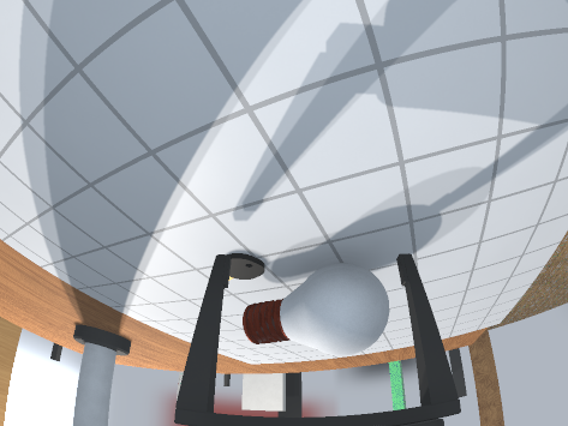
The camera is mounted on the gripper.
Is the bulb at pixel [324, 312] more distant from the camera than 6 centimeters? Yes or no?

Yes

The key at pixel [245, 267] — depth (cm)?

16.3 centimeters

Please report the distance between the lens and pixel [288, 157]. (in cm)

10.5 centimeters

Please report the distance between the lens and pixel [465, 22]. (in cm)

6.1 centimeters

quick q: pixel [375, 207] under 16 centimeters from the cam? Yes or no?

Yes

